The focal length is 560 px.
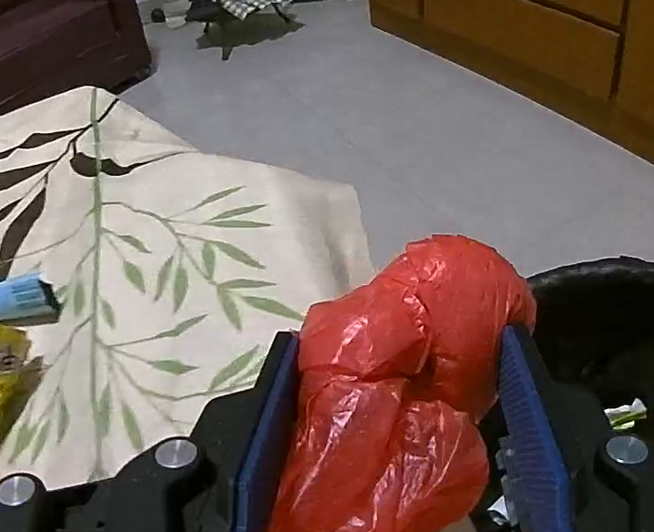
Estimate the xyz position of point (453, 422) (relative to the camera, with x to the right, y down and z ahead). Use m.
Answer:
(0.024, 0.031, 0.105)

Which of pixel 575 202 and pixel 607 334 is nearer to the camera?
pixel 607 334

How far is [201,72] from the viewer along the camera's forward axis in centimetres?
180.6

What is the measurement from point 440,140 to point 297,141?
36.3 cm

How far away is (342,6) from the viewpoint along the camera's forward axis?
2.058 metres

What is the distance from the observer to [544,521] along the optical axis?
0.240 ft

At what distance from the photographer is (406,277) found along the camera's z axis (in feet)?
0.393

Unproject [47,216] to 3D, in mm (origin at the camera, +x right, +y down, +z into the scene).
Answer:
(-162, -25, 294)

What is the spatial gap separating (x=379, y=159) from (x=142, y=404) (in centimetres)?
116.3

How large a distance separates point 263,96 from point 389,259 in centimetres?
79.5

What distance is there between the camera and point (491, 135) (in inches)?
51.33

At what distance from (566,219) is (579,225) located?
0.105 ft

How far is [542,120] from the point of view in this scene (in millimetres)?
1318

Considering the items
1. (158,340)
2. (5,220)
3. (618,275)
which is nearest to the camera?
(158,340)

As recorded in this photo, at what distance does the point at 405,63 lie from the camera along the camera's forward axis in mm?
1629

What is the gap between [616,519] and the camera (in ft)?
0.210

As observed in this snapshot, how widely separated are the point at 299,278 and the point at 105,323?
0.085 m

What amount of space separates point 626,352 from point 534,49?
112.3 cm

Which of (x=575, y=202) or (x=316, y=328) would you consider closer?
(x=316, y=328)

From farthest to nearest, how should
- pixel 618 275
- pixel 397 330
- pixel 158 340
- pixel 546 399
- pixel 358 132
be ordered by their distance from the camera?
1. pixel 358 132
2. pixel 618 275
3. pixel 158 340
4. pixel 397 330
5. pixel 546 399

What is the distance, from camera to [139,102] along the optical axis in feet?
5.643

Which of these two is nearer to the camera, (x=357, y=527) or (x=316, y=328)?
(x=357, y=527)

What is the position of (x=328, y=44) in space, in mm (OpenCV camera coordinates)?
(-7, -753, 1806)
